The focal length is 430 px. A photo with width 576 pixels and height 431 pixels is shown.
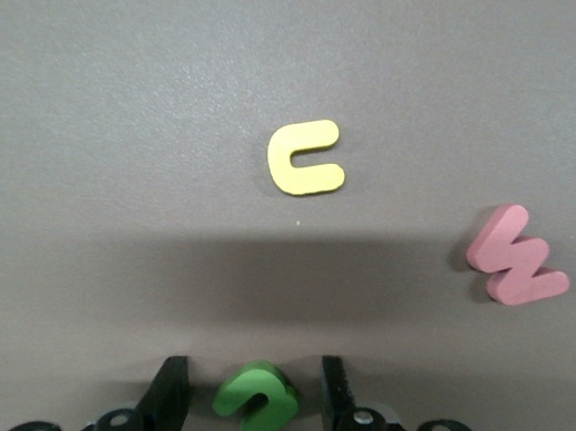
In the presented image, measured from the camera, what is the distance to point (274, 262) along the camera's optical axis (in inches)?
5.98

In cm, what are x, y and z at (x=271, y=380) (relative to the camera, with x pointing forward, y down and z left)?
(14.8, 5.7, 0.6)

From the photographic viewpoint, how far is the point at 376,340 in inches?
6.13

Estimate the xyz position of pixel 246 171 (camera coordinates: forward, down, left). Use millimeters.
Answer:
(149, -15, 14)

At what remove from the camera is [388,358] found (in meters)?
0.157

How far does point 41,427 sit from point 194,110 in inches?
4.05

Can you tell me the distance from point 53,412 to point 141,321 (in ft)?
0.155

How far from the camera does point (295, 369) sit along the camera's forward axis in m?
0.155

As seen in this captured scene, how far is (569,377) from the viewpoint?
16.0cm

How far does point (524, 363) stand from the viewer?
0.522 feet

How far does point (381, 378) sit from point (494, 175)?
0.274 feet

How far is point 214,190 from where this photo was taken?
14.9 cm

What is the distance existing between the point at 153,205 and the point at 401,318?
3.81 inches

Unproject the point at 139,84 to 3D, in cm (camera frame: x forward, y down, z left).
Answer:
(14.5, -4.4, 5.1)

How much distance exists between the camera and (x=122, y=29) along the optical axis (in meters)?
0.143

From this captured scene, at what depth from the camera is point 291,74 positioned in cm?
14.7

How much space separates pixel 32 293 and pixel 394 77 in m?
0.147

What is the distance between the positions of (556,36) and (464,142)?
48 mm
